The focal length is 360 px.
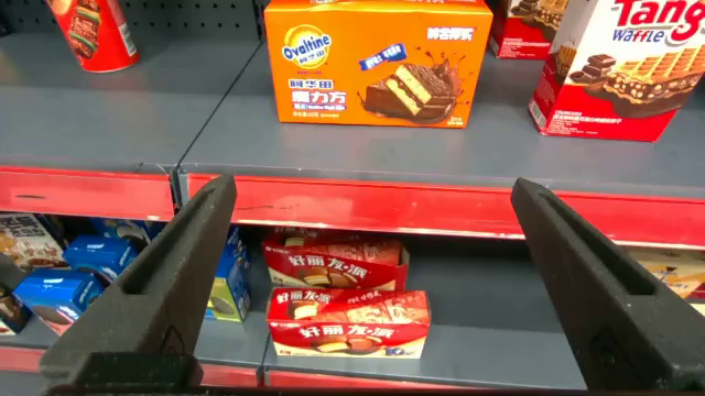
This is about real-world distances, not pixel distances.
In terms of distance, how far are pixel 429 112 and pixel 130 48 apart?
397mm

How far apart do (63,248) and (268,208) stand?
579 millimetres

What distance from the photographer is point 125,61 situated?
18.11 inches

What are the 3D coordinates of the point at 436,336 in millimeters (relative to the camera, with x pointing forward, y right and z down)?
(608, 147, 236)

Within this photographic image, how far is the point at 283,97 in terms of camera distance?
0.35 m

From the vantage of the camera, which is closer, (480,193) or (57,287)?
(480,193)

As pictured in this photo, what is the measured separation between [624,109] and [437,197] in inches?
7.28

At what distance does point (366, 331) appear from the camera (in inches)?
21.18

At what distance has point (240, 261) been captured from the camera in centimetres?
63.4

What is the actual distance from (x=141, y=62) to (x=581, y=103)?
523 millimetres

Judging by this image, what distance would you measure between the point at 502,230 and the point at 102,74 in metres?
0.51

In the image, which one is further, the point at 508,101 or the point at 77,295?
the point at 77,295

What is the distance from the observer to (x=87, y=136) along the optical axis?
1.133 feet

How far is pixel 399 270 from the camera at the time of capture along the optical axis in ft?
1.93

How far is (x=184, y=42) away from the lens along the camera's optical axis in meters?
0.52

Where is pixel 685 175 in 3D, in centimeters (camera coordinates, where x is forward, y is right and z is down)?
(29.0, 27.6, -1.9)

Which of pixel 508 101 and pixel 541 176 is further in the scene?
pixel 508 101

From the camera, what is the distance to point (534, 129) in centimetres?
34.6

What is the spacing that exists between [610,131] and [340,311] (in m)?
0.41

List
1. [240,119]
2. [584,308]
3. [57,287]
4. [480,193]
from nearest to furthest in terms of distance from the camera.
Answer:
1. [584,308]
2. [480,193]
3. [240,119]
4. [57,287]

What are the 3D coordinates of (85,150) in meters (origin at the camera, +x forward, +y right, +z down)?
(0.327, -0.245, -0.044)

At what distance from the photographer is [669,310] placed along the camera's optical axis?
2.85 inches

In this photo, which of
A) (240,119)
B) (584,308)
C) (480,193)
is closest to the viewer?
(584,308)
